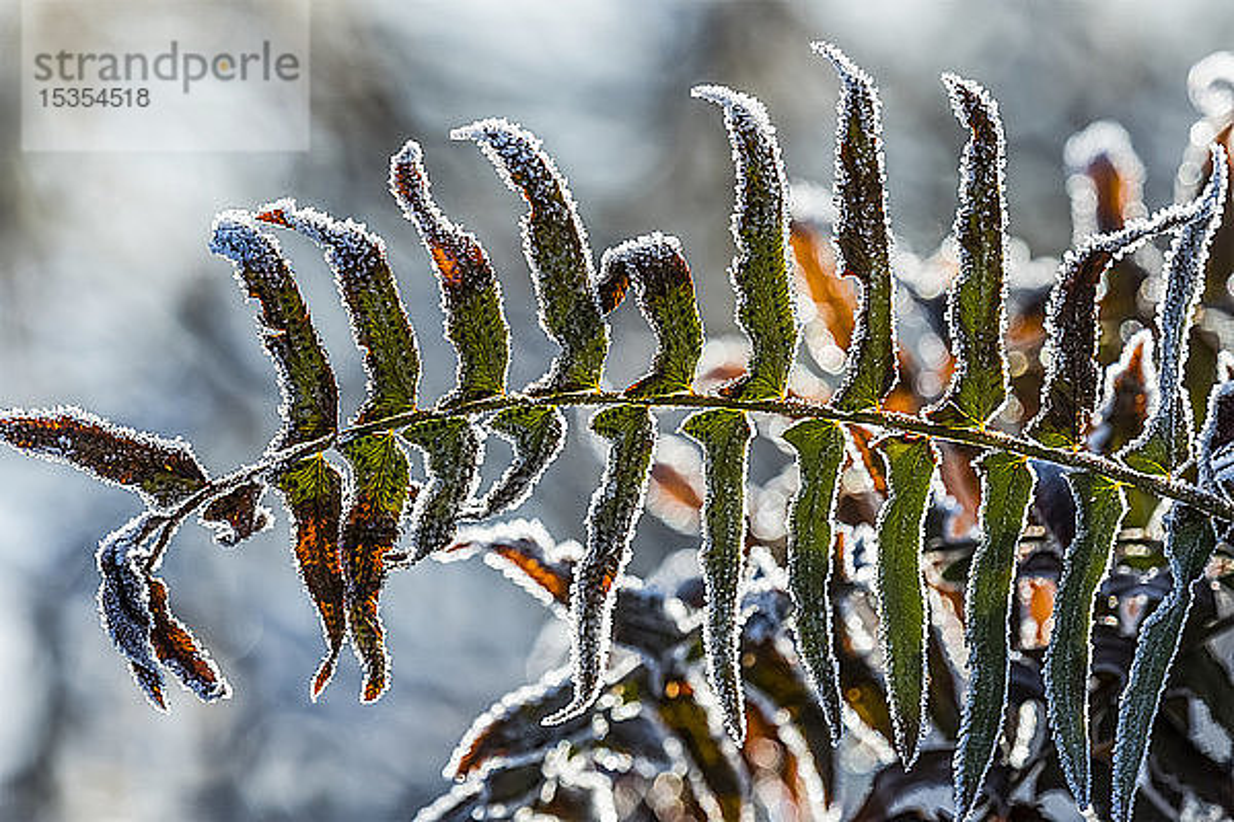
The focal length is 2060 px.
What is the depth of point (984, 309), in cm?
29.0
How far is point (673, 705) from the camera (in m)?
0.355
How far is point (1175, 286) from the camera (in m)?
0.288
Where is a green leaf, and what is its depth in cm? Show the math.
Location: (864, 237)
Edges: (836, 48), (873, 405)
Apparent size = √((873 − 836)² + (405 − 48)²) = 359 px
Physical size ≈ 5.0 cm
Depth = focal length × physical size ÷ apparent size = 2060 × 5.0 ÷ 359 = 28.7 cm
